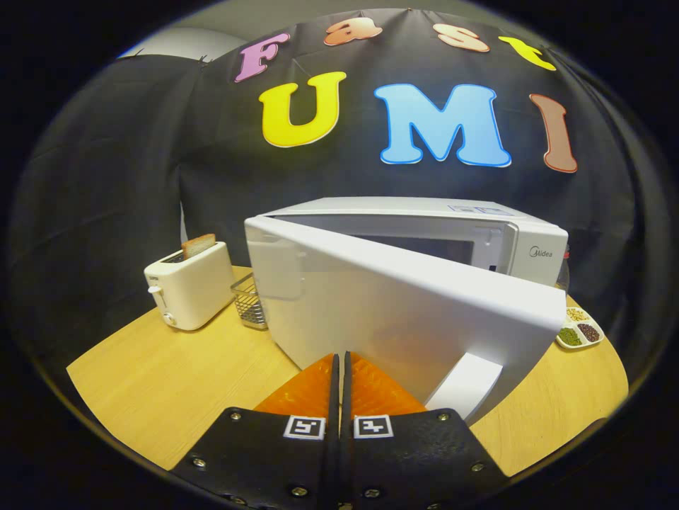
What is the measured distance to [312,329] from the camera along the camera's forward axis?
0.674ft

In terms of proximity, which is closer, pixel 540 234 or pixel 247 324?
pixel 540 234

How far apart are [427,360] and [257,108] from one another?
90.0 centimetres

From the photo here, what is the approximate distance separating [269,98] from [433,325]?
877 mm

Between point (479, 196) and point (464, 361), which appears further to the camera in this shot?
point (479, 196)

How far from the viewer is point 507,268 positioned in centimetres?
18.8

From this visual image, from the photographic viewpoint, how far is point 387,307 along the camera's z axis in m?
0.121

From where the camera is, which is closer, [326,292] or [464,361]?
[464,361]

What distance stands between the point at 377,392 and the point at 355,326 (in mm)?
61

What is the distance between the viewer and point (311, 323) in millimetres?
203

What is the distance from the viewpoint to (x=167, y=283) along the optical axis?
36.4cm

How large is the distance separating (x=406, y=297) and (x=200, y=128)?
1.036m

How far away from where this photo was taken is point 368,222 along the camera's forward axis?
235 mm

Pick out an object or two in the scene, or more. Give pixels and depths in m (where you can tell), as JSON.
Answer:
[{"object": "white toaster", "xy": [189, 285], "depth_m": 0.408}, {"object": "small wire basket", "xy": [249, 301]}, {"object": "white microwave", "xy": [527, 244], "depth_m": 0.170}, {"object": "round wooden table", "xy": [170, 382], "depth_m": 0.254}]

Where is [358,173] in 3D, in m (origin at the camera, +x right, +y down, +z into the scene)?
(0.053, -0.262, 0.614)

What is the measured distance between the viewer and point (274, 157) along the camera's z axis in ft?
2.178

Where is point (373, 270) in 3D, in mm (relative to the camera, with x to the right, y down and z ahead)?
(18, 10, 123)

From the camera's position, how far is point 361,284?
0.132 meters
